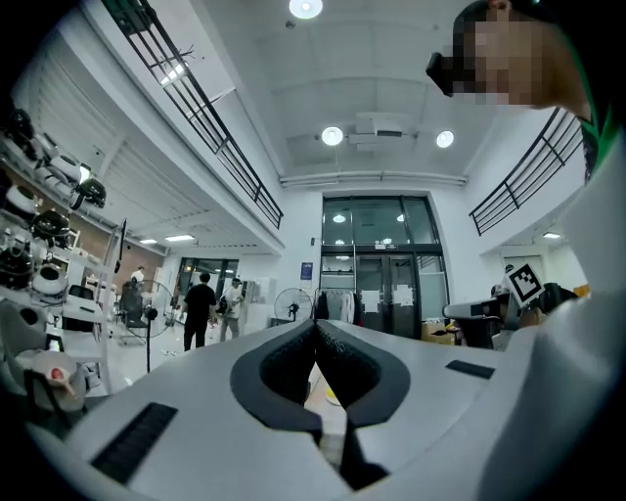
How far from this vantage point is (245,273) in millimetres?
4317

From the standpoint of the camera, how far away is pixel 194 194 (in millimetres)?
1730

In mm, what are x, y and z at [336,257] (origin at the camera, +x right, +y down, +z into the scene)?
(709, 258, 4369)

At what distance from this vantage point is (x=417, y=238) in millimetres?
4208

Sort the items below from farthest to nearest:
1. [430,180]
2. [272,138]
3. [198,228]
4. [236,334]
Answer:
1. [430,180]
2. [272,138]
3. [198,228]
4. [236,334]

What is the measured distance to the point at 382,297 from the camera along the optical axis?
3.746 meters

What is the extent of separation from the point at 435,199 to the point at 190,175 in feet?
20.894

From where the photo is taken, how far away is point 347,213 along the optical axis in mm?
4876

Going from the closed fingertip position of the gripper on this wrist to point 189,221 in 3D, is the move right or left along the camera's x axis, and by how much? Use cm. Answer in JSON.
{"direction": "left", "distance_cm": 277.2}

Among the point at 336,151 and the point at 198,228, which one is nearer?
the point at 198,228

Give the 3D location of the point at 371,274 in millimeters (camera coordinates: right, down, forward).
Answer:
(1651, 721, 4019)

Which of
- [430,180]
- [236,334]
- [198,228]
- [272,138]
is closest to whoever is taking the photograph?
[236,334]

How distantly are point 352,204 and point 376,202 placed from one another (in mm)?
857

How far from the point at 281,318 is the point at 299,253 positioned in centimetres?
183.1

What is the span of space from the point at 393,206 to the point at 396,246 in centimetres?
155.6

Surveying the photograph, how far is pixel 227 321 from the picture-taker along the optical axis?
305.1 cm

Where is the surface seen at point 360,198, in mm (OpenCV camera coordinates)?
(1692, -1835, 5011)

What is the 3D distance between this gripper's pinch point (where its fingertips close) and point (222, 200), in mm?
2547

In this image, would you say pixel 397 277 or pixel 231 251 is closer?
pixel 397 277

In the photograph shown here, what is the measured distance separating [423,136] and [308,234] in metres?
4.843

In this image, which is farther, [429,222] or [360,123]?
[429,222]

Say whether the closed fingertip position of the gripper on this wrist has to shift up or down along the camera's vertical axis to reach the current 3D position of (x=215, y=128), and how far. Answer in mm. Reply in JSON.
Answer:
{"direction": "up", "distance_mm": 2117}

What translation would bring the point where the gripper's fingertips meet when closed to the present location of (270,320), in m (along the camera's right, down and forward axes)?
(-1.067, 1.715, 3.272)

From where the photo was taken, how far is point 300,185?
4.793m

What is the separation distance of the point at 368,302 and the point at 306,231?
2.731 meters

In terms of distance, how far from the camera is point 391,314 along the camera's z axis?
355.6 cm

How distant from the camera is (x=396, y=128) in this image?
274.4cm
